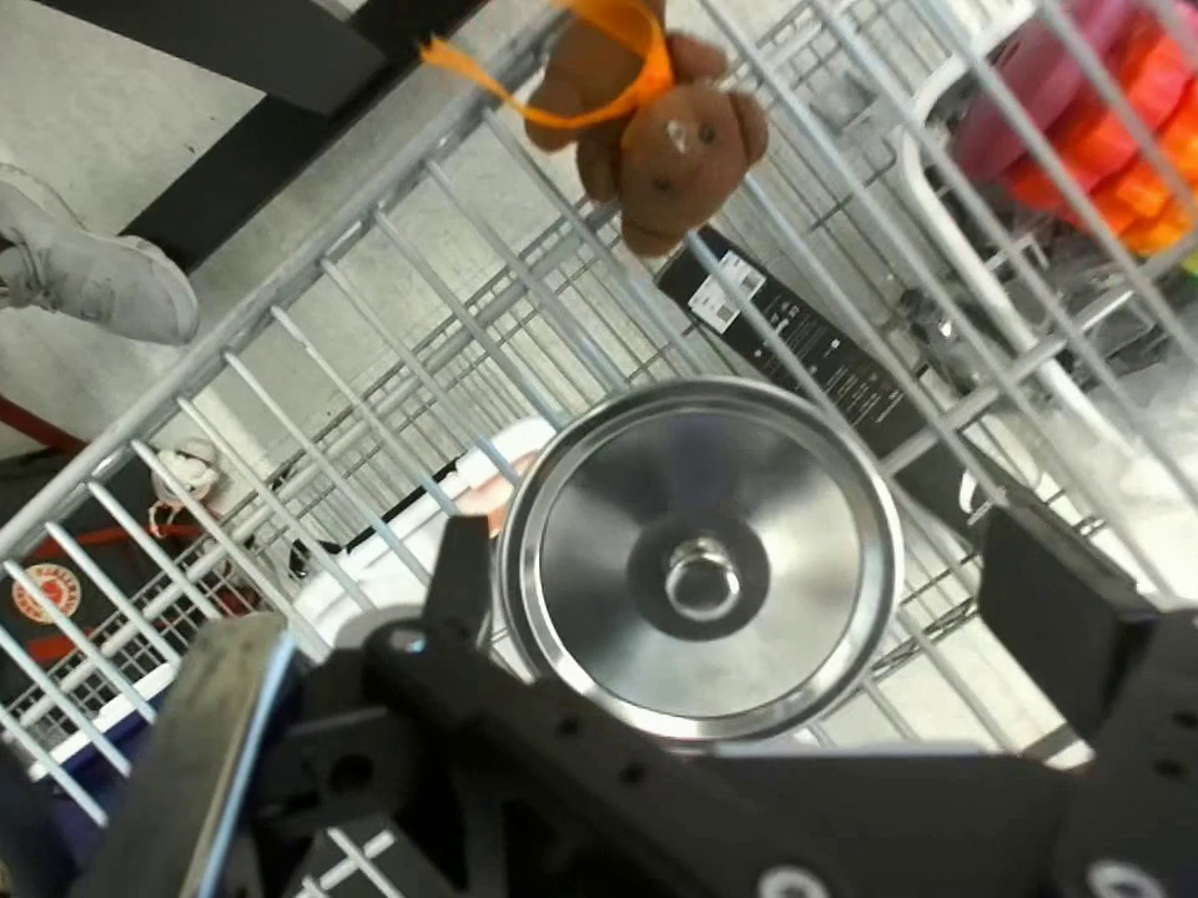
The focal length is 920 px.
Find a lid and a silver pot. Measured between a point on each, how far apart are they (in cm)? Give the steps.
Lid: at (627, 499), depth ≈ 24.7 cm
Silver pot: at (895, 550), depth ≈ 23.5 cm
Offset across the image ≈ 6.9 cm
Depth offset = 24.7 − 23.5 = 1.2 cm
Total distance = √(offset across the image² + depth offset²) = √(6.9² + 1.2²) = 7.0 cm
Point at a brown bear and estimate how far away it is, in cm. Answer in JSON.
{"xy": [684, 157], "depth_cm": 21.2}
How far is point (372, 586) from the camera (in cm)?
72.7
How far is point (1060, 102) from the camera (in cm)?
55.8
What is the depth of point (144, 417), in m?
0.264
